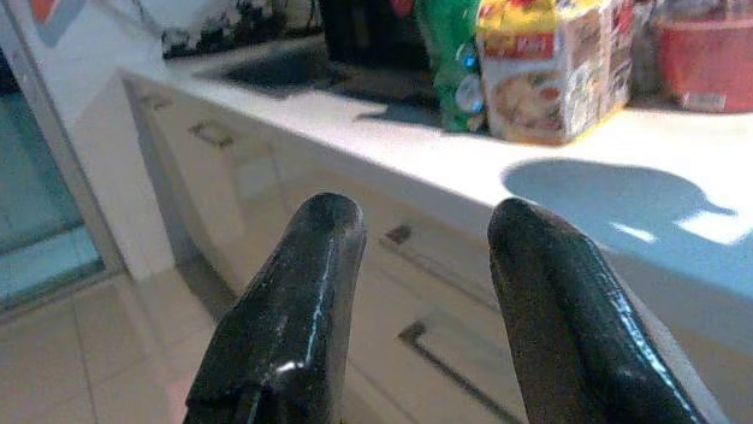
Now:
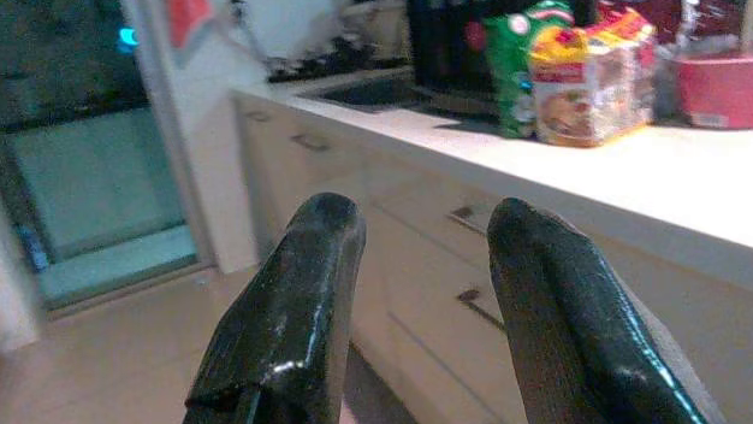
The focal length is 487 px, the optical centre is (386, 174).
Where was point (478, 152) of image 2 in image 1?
[413, 153]
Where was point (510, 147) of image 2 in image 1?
[456, 146]
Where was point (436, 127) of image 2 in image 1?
[358, 117]
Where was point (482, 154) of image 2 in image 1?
[420, 157]
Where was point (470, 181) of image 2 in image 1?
[406, 196]
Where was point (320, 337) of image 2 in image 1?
on the gripper
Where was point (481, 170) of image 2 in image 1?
[420, 183]
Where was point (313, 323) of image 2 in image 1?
on the gripper
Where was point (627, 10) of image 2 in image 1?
out of view
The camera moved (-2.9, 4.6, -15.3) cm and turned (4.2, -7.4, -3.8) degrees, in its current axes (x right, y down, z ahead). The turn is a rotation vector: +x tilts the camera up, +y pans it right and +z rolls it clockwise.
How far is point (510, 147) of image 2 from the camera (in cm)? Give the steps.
Match in image 1: (456, 146)
Lens distortion: small
With the camera's turn undone = (456, 146) rotated by (-4.2, 7.4, 3.8) degrees = (522, 188)
Disparity in y = 188 - 147 = 41 px
Pixels from centre = 188 - 174 = 14 px
Depth = (focal length × move down - pixels from centre × move ahead) / disparity = (487 × 4.6 - 14 × (-15.3)) / 41 = (2240.2 - (-214.2)) / 41 = 2454.4 / 41 = 59.9 cm
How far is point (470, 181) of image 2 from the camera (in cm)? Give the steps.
Match in image 1: (406, 196)
Lens distortion: small
With the camera's turn undone = (406, 196) rotated by (-4.2, 7.4, 3.8) degrees = (467, 236)
Disparity in y = 236 - 181 = 55 px
Pixels from centre = 236 - 174 = 62 px
Depth = (focal length × move down - pixels from centre × move ahead) / disparity = (487 × 4.6 - 62 × (-15.3)) / 55 = (2240.2 - (-948.6)) / 55 = 3188.8 / 55 = 58.0 cm
